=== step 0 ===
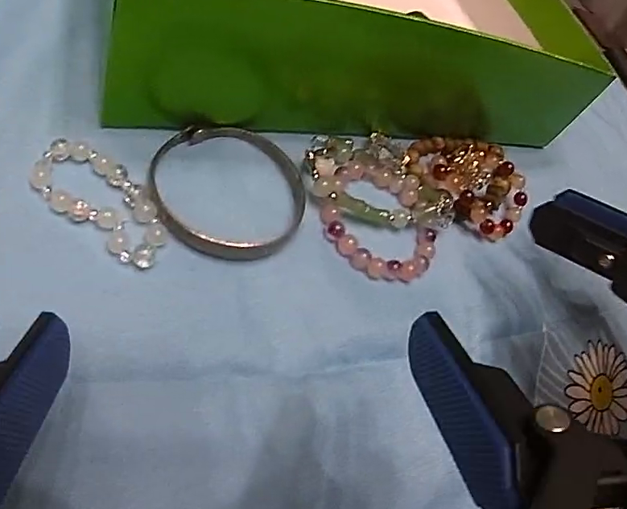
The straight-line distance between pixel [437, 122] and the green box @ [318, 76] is 80 mm.
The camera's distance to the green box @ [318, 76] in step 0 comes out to 183 mm.
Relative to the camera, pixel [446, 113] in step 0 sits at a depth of 232 mm.
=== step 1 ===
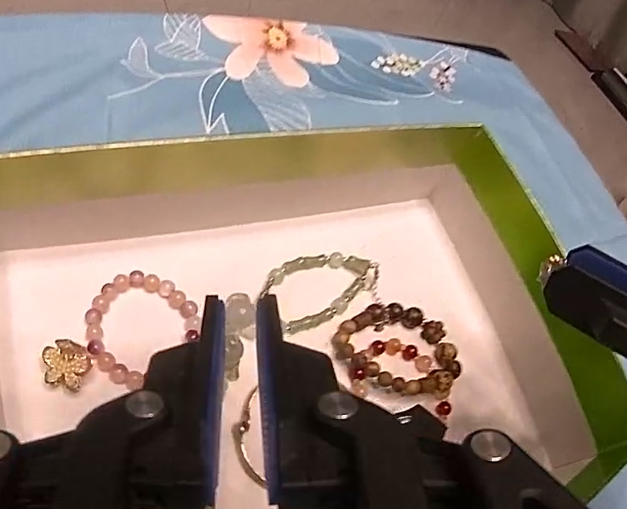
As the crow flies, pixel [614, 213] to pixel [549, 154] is 92 mm.
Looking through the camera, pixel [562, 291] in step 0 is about 246 mm away.
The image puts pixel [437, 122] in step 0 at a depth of 236 mm.
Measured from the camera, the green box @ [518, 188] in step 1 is 259 mm away.
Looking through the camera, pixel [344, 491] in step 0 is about 155 mm away.
